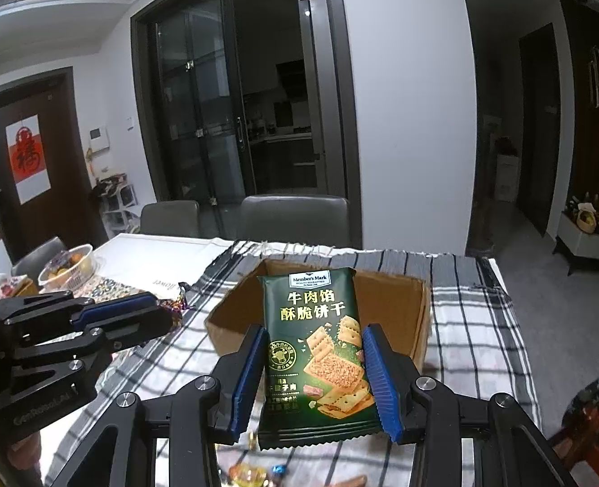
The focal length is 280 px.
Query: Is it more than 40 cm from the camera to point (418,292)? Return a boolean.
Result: False
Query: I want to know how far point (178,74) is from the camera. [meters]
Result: Estimated at 1.559 m.
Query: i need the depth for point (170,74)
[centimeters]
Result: 157.6 cm from the camera.
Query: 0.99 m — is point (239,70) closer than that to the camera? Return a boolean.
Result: False
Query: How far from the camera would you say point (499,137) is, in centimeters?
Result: 256.3 cm.
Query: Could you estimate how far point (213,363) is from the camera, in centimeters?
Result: Close to 42.4 cm.
